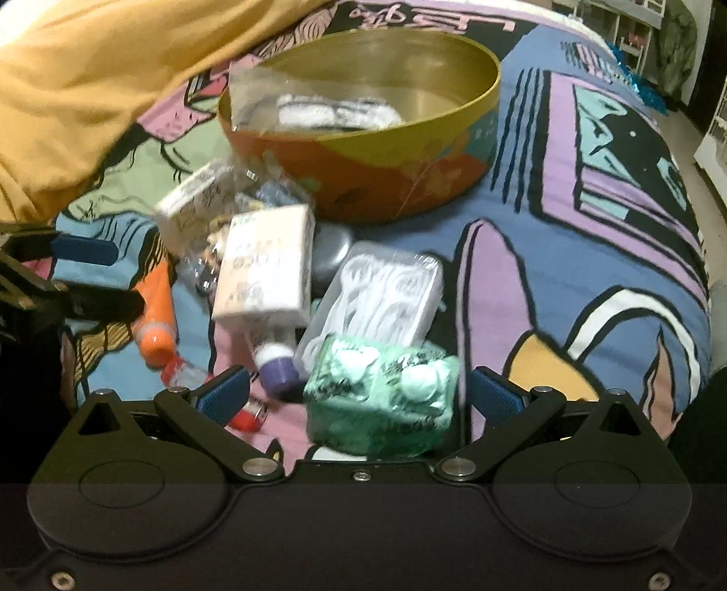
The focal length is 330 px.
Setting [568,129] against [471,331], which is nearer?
[471,331]

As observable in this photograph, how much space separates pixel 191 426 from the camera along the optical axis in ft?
0.22

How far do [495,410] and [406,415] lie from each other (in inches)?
1.98

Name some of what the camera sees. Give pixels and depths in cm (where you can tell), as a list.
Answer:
- yellow cloth (91, 82)
- orange tube (154, 304): 23.6 cm
- purple-capped bottle (279, 371): 18.6 cm
- patterned blanket (567, 227): 23.9 cm
- green patterned packet (381, 404): 14.5 cm
- round tin (390, 181): 23.4 cm

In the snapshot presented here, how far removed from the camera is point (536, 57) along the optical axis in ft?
1.39

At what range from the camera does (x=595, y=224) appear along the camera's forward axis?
0.777ft

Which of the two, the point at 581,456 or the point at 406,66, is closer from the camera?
the point at 581,456

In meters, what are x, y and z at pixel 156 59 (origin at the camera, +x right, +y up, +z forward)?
(-0.372, 0.407, 0.425)

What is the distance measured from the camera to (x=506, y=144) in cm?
30.6

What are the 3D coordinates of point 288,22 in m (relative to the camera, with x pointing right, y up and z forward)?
(-0.174, 0.624, 0.611)

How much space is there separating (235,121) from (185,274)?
132 mm

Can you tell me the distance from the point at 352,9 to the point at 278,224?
821 mm

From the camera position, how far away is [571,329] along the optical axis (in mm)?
189

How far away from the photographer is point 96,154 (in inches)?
15.16

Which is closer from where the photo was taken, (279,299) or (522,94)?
(279,299)

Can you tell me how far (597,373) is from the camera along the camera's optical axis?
170mm

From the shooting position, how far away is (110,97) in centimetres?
38.4

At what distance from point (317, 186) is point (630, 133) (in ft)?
1.33
